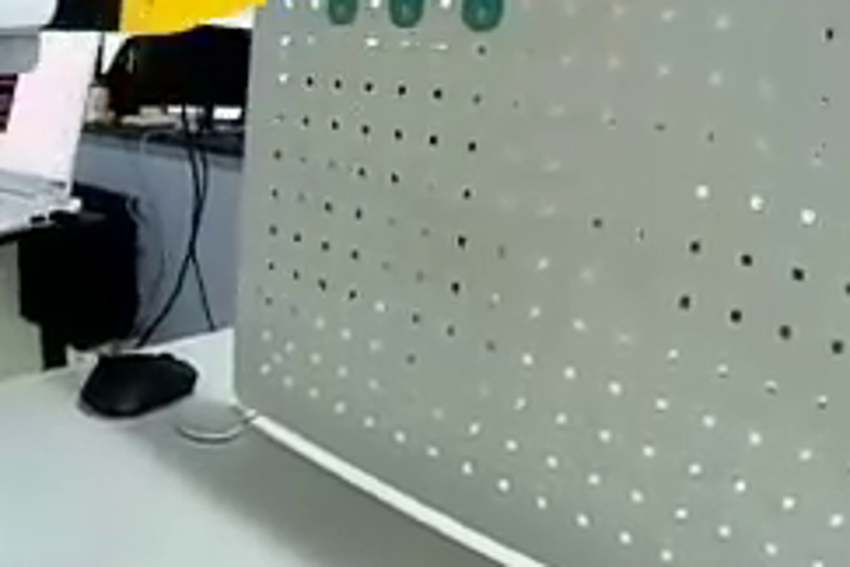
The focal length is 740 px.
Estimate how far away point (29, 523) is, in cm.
39.5
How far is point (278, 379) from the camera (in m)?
0.524
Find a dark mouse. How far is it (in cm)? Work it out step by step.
Position in the image: (127, 383)
Edges: (82, 386), (194, 386)
Size in the image = 194 - 82 = 112 px
True size: about 9.0 cm
Distance from the camera = focal length * true size / size in the image = 740 * 9.0 / 112 = 59.5 cm
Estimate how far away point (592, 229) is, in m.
0.340
